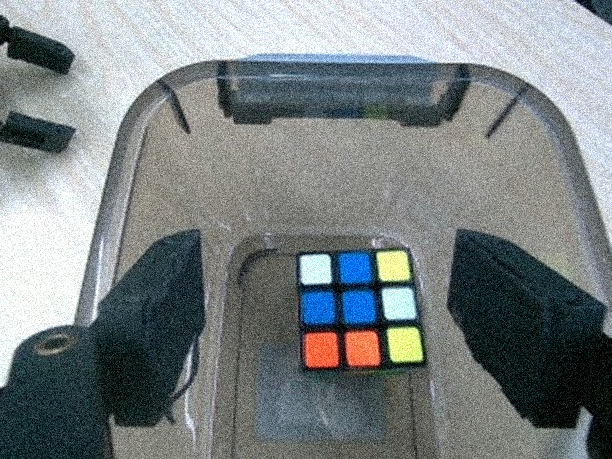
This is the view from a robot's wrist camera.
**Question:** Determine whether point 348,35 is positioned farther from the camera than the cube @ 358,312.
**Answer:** Yes.

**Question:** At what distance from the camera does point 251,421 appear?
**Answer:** I'd estimate 22.7 centimeters.

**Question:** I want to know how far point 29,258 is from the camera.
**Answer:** About 26.1 centimeters from the camera.

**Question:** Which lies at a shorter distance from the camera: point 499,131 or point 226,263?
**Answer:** Point 499,131 is the nearer one.

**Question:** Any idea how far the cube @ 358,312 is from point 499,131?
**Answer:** Somewhere around 9.7 centimeters.

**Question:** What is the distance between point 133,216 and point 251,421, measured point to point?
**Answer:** Straight line: 14.3 centimeters.

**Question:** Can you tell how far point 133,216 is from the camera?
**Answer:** 14.0 centimeters from the camera.

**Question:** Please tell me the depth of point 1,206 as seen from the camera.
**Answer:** 27.5 centimeters or so.

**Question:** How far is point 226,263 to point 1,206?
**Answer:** About 16.3 centimeters.

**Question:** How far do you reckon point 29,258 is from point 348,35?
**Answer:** I'd say 29.0 centimeters.

